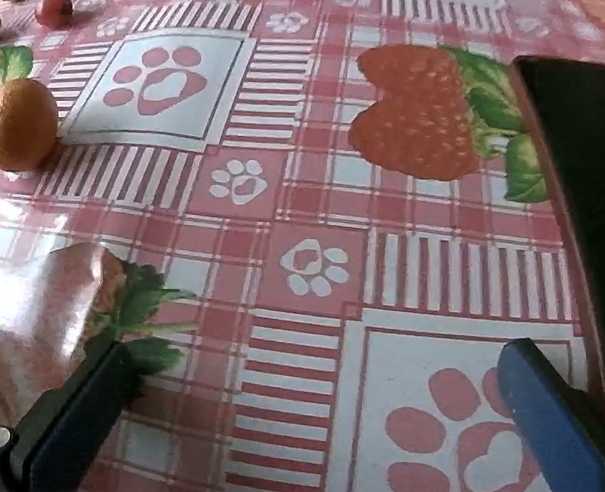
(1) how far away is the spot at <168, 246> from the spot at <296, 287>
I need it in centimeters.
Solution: 4.3
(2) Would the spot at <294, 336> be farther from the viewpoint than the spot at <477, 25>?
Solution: no
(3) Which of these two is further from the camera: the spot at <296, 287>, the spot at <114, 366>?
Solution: spot at <296, 287>
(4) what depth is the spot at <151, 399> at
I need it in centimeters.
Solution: 11.0
